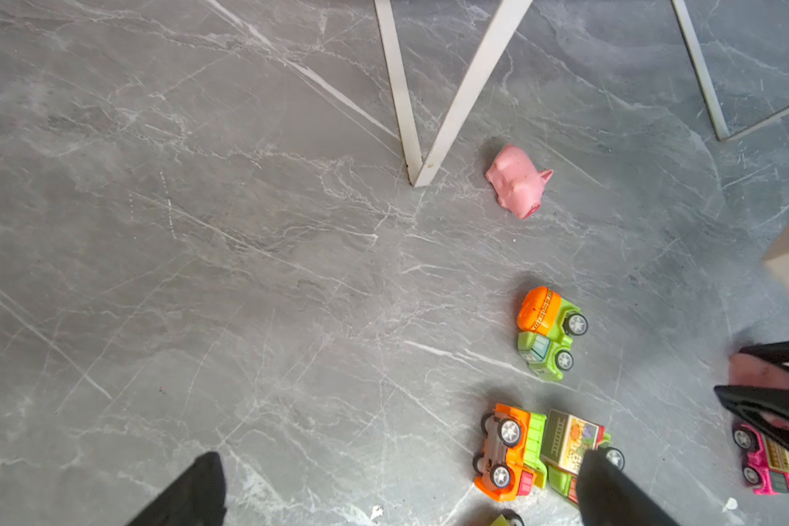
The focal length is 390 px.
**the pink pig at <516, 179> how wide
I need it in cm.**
3.8 cm

